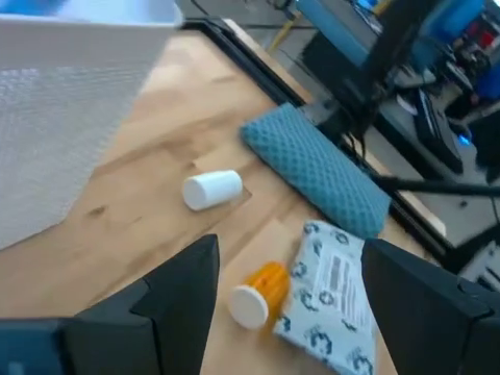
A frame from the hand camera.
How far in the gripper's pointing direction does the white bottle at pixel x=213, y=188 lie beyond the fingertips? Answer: ~28.5 cm
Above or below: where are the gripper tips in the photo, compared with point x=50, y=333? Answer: above
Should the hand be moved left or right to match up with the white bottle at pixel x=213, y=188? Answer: left
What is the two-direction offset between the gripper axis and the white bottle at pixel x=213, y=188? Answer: left by 6.8 cm / down by 7.9 cm
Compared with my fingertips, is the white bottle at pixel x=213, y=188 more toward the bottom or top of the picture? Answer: top
